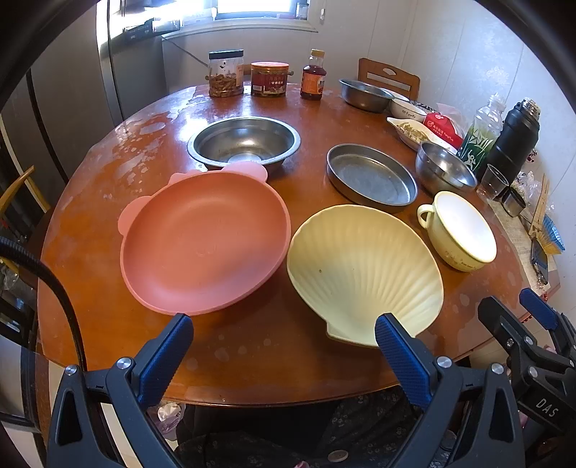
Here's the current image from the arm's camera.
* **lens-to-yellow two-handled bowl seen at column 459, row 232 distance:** 24.6 centimetres
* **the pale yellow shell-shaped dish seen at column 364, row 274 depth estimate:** 20.4 centimetres
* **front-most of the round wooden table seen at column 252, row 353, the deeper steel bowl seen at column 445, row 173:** the round wooden table
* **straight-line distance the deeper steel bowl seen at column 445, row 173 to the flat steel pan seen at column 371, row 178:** 11.5 centimetres
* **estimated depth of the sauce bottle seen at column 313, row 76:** 43.1 centimetres
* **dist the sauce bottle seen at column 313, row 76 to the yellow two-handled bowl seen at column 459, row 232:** 49.4 centimetres
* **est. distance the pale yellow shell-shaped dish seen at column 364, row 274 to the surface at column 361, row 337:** 6.6 centimetres
